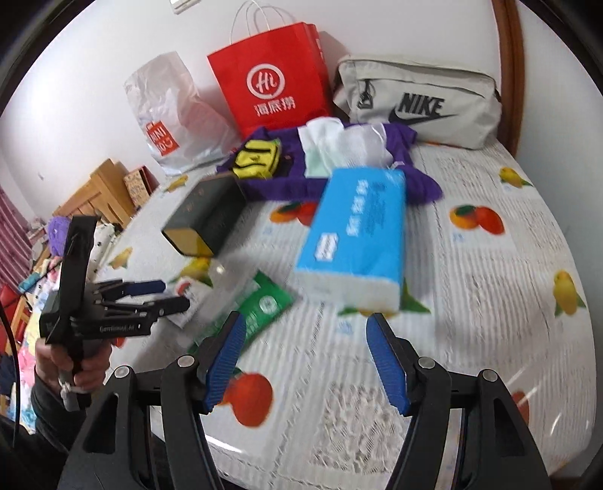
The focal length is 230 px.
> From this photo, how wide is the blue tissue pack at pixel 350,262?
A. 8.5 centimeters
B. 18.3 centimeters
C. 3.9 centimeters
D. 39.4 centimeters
A
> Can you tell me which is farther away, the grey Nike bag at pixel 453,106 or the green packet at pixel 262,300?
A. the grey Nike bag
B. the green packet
A
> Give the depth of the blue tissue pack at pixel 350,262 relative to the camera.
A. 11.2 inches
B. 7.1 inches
B
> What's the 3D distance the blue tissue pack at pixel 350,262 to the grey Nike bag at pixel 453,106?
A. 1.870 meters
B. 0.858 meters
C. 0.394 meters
C
